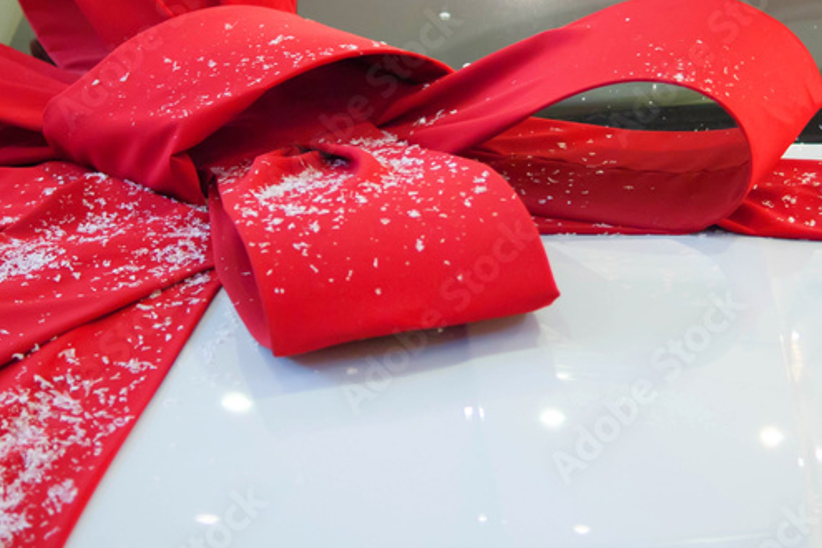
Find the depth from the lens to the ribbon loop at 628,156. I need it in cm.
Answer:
247.0 centimeters
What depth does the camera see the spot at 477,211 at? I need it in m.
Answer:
2.199 meters
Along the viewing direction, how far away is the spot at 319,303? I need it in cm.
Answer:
209.6 centimeters
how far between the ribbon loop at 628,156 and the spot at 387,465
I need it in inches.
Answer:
22.5 inches
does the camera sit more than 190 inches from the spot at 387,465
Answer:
No
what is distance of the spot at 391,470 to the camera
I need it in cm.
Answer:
200.4 centimeters
